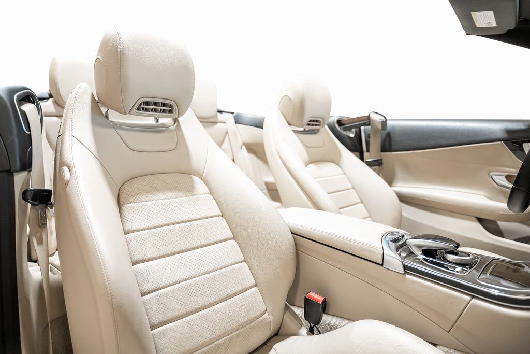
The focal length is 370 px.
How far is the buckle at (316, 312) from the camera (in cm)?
95.2
